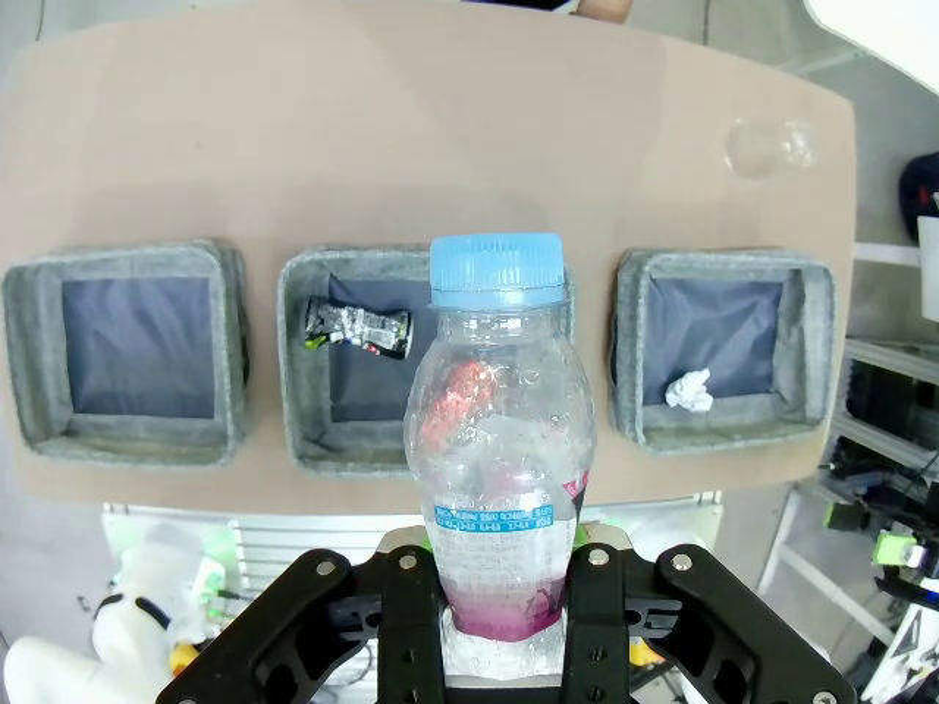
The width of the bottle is 0.039 metres.
